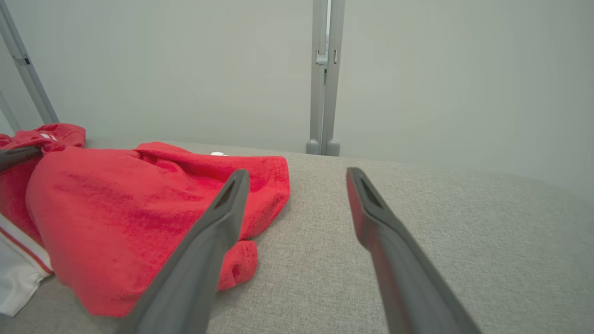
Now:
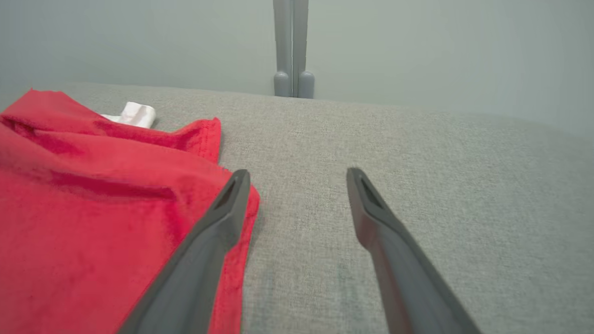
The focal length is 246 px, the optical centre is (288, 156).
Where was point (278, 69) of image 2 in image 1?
[311, 137]
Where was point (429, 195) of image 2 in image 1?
[440, 217]
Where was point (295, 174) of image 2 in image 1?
[344, 201]
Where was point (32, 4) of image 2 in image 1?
[127, 82]
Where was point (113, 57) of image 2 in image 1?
[179, 123]
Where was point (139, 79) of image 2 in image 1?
[196, 141]
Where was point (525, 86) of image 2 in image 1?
[517, 152]
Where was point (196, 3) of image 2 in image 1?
[253, 88]
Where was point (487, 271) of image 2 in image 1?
[485, 263]
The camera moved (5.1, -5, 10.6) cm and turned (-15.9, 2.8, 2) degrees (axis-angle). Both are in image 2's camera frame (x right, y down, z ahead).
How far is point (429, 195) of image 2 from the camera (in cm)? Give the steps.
Match in image 1: (440, 217)
Lens distortion: small
With the camera's turn undone = (440, 217) rotated by (15.9, -2.8, -2) degrees = (421, 142)
Parallax in y = 142 - 195 = -53 px
Pixels from centre = 142 - 156 = -14 px
Depth = (focal length × move down - pixels from centre × move ahead) / parallax = (246 × (-5) - (-14) × 10.6) / (-53) = (-1230 - (-148.4)) / (-53) = -1081.6 / (-53) = 20.4 cm
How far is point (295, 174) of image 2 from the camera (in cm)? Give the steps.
Match in image 1: (344, 201)
Lens distortion: small
With the camera's turn undone = (344, 201) rotated by (15.9, -2.8, -2) degrees = (331, 130)
Parallax in y = 130 - 174 = -44 px
Pixels from centre = 130 - 156 = -26 px
Depth = (focal length × move down - pixels from centre × move ahead) / parallax = (246 × (-5) - (-26) × 10.6) / (-44) = (-1230 - (-275.6)) / (-44) = -954.4 / (-44) = 21.7 cm
